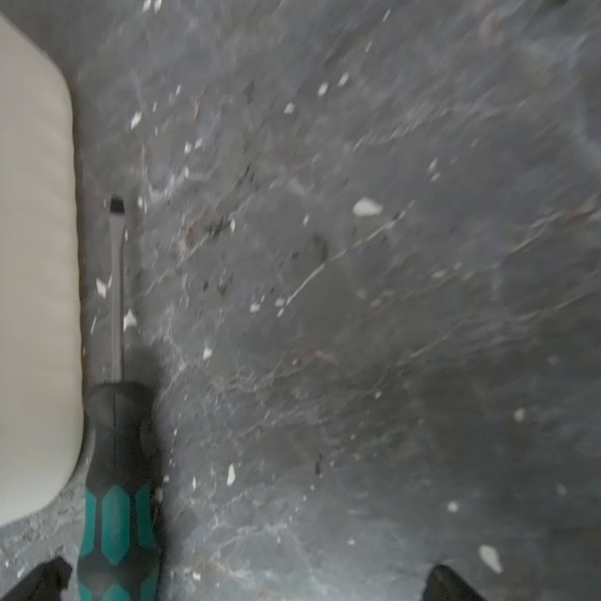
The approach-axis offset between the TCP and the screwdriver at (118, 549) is 4 cm.
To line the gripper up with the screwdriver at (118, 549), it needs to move 5 cm left.
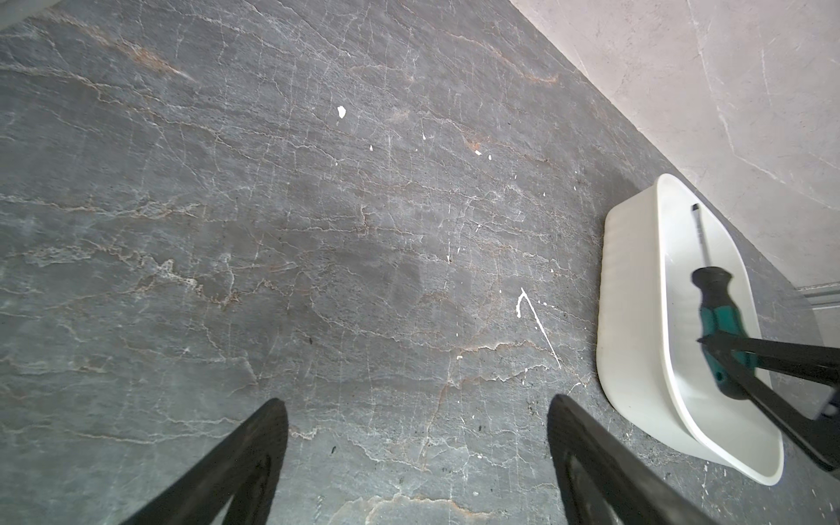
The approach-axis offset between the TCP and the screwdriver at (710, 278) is 16 cm.
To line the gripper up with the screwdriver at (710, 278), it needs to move 26 cm right.
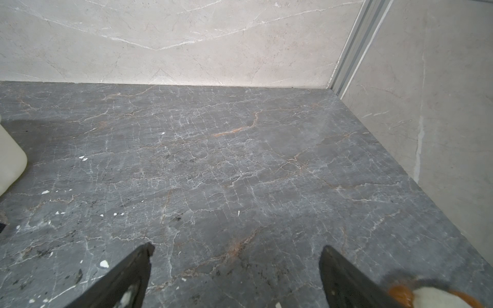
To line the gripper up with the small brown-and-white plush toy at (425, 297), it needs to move 15 cm right.
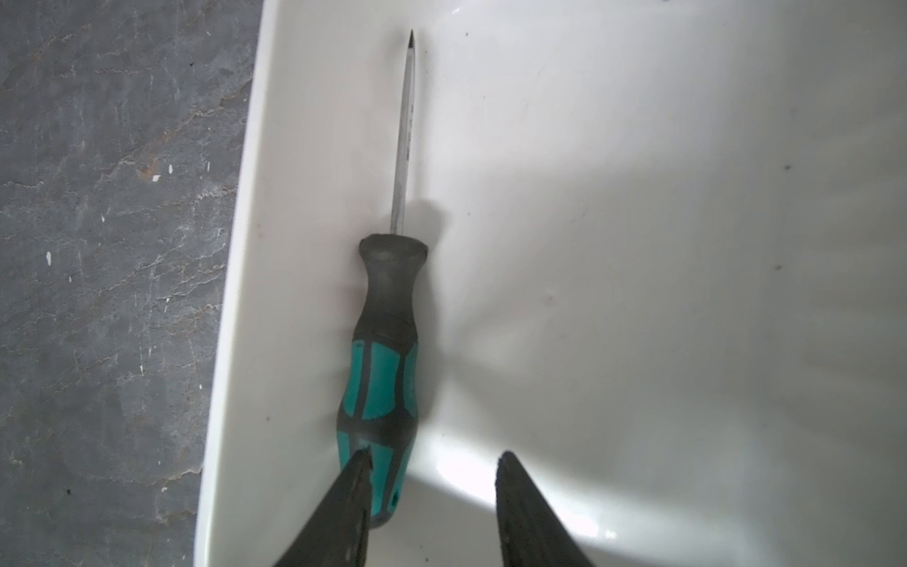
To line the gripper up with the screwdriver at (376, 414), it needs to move 2 cm left.
